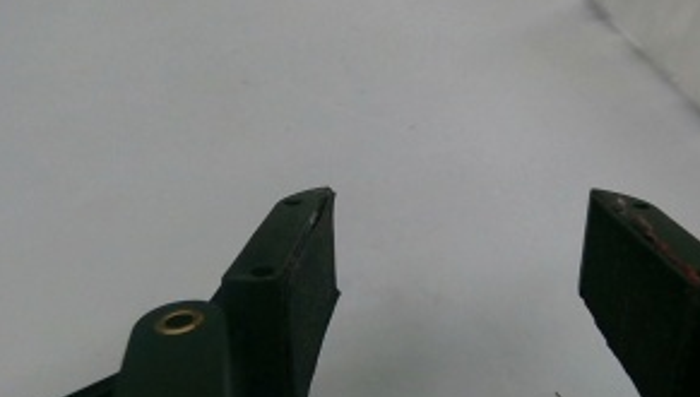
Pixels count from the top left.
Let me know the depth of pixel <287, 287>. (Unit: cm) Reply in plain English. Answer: Pixel <287, 287> appears at a camera distance of 7.3 cm.
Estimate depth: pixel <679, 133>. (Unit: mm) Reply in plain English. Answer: Pixel <679, 133> has a depth from the camera of 208 mm.
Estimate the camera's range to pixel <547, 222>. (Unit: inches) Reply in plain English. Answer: Pixel <547, 222> is at a depth of 7.3 in.
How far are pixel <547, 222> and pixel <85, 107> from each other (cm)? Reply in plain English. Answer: Measured in 3D, the distance from pixel <547, 222> to pixel <85, 107> is 20.1 cm.
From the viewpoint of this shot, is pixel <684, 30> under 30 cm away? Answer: yes
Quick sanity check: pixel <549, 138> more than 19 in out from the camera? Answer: no
